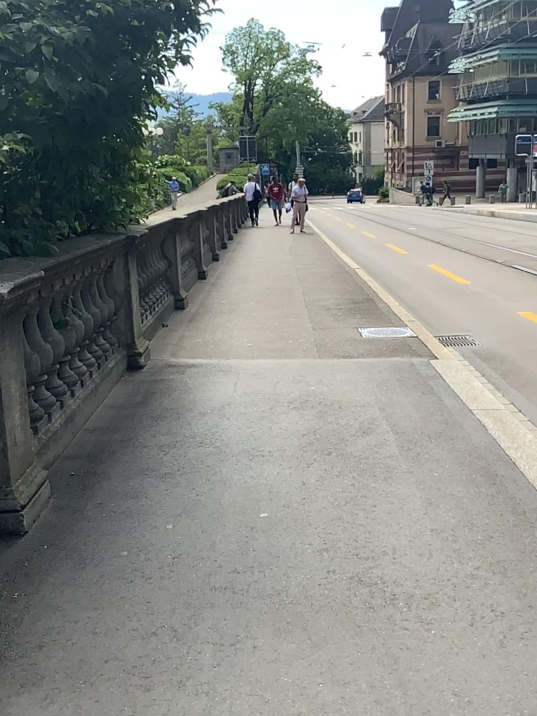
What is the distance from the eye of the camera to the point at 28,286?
11.9 feet

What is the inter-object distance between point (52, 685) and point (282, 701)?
0.67 metres

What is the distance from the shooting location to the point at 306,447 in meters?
4.62

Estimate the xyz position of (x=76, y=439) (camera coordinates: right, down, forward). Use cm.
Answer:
(-106, 45, 481)

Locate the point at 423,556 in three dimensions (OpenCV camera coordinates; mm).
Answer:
(608, 780, 3376)

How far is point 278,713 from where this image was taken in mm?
2402

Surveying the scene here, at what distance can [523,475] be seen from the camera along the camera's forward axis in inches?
169

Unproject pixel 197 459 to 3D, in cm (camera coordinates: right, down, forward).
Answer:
(-36, 52, 446)

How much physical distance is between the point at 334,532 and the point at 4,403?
56.7 inches

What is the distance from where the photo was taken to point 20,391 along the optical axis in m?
3.65

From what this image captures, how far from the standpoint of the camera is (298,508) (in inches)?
152

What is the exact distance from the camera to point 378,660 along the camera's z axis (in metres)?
2.66

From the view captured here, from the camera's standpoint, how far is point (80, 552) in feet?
11.2

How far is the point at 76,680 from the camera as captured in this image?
2.55 metres
